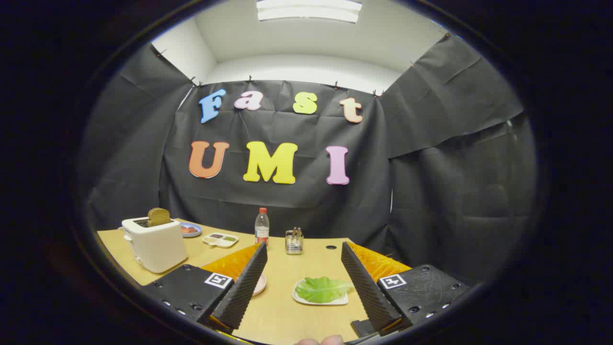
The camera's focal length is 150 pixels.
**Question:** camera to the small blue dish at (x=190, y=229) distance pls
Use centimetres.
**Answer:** 60.9 centimetres.

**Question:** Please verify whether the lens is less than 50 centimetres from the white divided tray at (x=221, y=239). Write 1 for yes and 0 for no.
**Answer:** 0

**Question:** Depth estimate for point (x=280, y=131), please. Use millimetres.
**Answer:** 1064 millimetres.

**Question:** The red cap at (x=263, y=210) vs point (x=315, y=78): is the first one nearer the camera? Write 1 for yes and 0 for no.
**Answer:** 1

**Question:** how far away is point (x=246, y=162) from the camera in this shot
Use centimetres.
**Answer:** 99.6 centimetres.

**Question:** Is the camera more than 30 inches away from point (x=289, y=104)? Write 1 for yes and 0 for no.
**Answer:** 1

